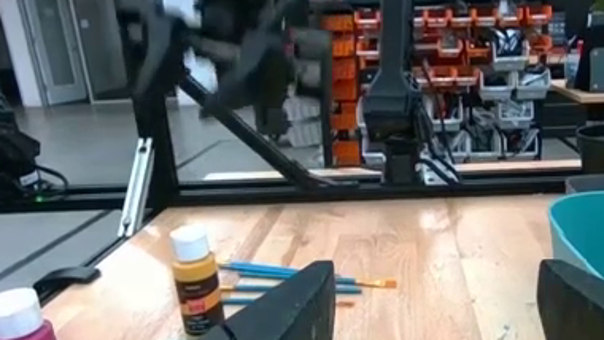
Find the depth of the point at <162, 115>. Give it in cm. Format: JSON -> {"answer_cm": 76.2}
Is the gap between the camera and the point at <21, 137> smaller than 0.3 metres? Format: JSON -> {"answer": false}
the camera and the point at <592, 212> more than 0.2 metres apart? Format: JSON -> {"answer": true}
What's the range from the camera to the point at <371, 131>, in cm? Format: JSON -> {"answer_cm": 74.5}
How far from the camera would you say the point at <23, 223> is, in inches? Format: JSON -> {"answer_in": 132.4}
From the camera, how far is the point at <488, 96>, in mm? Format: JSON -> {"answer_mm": 2179}
